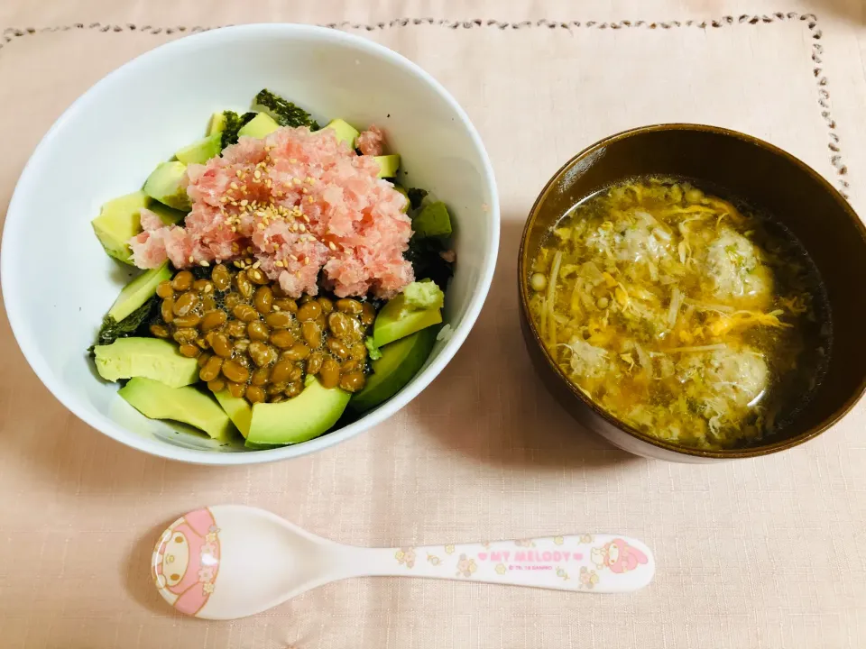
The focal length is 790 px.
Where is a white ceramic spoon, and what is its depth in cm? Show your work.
Location: (302, 562)
Opposite edges: (151, 562), (652, 562)
Span in the image = 652 - 151 = 501 px
Physical span ~ 16.3 cm
Depth = focal length * physical span / span in the image = 790 * 16.3 / 501 = 25.7 cm
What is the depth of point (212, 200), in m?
0.242
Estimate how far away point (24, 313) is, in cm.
22.3
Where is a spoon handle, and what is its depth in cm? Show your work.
Location: (522, 562)
Opposite edges: (352, 559), (652, 564)
Span in the image = sqrt((652 - 352)**2 + (564 - 559)**2) = 300 px
Physical span ~ 9.8 cm
Depth = focal length * physical span / span in the image = 790 * 9.8 / 300 = 25.8 cm
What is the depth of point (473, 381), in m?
0.280
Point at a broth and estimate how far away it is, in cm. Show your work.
Location: (682, 313)
Opposite edges: (544, 240), (817, 383)
Span in the image = sqrt((817 - 544)**2 + (383 - 240)**2) = 308 px
Physical span ~ 10.7 cm
Depth = focal length * physical span / span in the image = 790 * 10.7 / 308 = 27.4 cm
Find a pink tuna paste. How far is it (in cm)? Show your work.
Location: (290, 216)
Opposite edges: (143, 211), (409, 222)
Span in the image = sqrt((409 - 143)**2 + (222 - 211)**2) = 266 px
Physical span ~ 8.2 cm
Depth = focal length * physical span / span in the image = 790 * 8.2 / 266 = 24.4 cm
